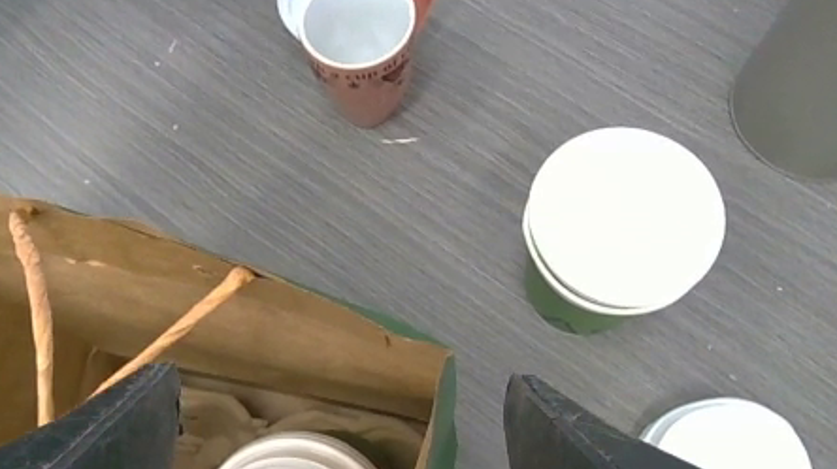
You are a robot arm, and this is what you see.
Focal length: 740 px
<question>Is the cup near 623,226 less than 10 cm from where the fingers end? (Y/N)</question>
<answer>N</answer>
